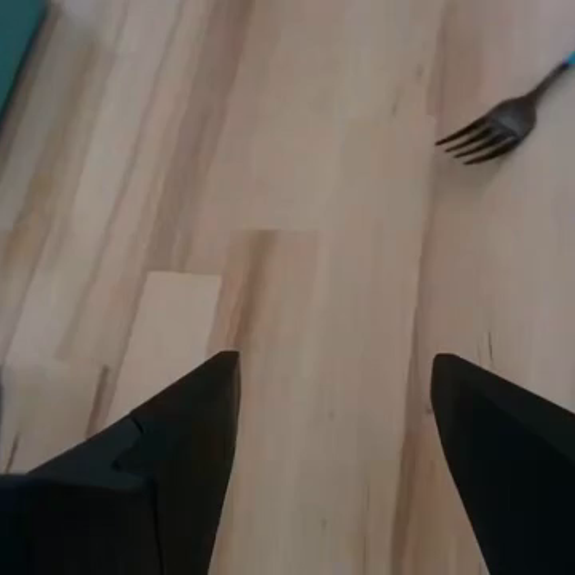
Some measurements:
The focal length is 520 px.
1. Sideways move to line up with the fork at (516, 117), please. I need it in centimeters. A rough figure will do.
That's 9 cm right.
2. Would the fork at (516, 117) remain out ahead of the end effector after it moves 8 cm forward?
Yes
